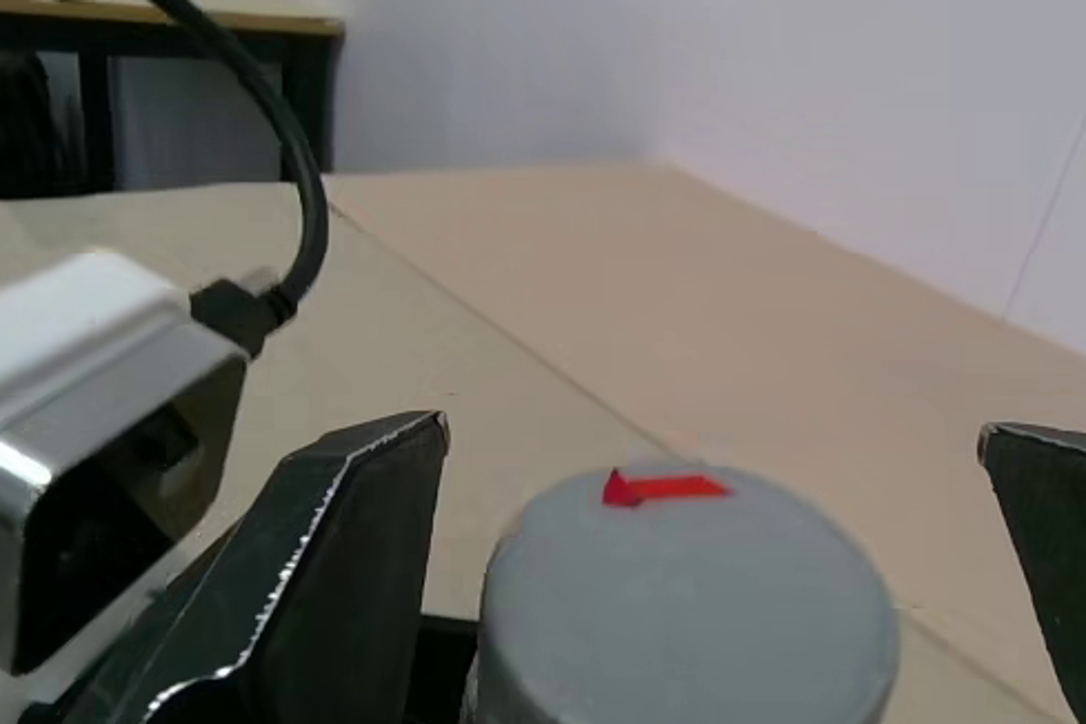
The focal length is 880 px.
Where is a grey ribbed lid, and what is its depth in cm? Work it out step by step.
Location: (687, 649)
Endpoints: (488, 581), (890, 693)
Size in pixels = √((890 - 488)² + (693 - 581)²) = 417 px
Physical size ≈ 4.4 cm
Distance = focal length · physical size / size in pixels = 880 · 4.4 / 417 = 9.3 cm
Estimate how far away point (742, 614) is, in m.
0.093
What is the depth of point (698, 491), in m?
0.108
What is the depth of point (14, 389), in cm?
11.0
